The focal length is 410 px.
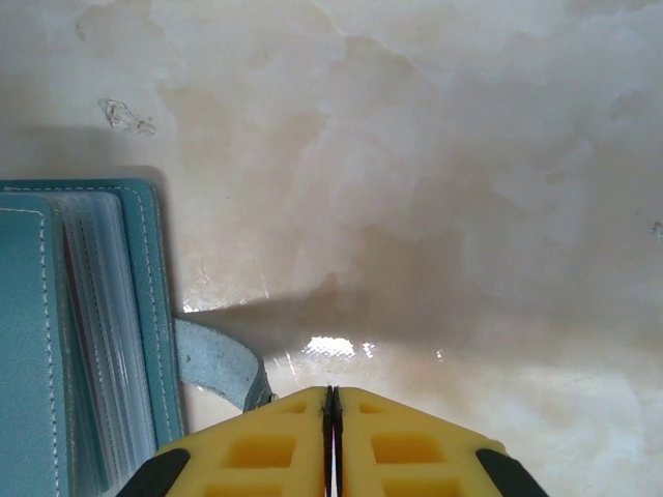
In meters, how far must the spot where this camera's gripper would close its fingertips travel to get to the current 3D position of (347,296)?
0.04

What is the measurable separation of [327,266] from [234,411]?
57mm

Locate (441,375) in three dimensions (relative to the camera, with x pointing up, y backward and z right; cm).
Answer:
(-3.8, -12.7, 3.4)

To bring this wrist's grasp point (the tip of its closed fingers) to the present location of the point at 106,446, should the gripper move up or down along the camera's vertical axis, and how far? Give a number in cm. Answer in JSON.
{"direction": "down", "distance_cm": 2.0}

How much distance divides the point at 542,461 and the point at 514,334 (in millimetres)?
47

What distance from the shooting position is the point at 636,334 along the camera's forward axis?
12.1 centimetres

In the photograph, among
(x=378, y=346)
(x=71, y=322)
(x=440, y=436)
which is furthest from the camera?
(x=378, y=346)

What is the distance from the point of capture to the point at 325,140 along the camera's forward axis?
11.1cm

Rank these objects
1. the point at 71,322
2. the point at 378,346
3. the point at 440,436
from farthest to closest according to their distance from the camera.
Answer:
1. the point at 378,346
2. the point at 71,322
3. the point at 440,436

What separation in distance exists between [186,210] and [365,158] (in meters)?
0.05

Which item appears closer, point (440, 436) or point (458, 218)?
point (440, 436)

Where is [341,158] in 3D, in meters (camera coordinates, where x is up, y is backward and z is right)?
(0.026, -0.112, 0.003)

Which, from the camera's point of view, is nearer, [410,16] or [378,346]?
[410,16]

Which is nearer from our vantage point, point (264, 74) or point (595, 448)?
point (264, 74)

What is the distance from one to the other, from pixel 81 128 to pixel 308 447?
0.346 ft

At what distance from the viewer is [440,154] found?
11.1cm

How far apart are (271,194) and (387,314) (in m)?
0.05

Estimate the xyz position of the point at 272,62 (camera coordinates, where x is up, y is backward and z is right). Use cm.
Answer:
(5.0, -10.7, -1.6)

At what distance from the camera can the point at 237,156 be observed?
113 mm

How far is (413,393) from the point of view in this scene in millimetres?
129

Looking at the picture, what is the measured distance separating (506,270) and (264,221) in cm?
7.1

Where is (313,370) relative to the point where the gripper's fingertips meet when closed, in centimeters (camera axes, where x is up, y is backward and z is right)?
(-0.2, -3.5, -0.6)

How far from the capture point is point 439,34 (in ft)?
0.34

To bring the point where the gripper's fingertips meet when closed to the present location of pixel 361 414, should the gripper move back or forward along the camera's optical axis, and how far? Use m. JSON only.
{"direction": "back", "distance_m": 0.018}

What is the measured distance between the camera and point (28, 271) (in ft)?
0.30

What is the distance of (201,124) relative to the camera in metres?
0.11

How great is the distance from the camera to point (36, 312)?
3.63 inches
